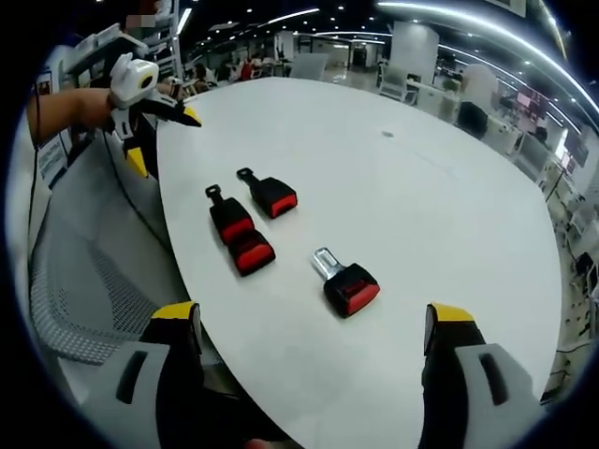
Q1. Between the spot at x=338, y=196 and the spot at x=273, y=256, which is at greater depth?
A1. The spot at x=338, y=196, I'd say.

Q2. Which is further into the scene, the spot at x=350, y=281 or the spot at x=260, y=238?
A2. Farther: the spot at x=260, y=238

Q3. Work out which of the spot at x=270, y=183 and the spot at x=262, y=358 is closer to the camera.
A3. The spot at x=262, y=358 is closest.

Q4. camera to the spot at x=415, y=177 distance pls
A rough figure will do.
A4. 418 mm.

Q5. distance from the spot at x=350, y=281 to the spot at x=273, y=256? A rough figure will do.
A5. Looks like 101 mm.

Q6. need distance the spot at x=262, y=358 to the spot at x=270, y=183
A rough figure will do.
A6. 258 mm

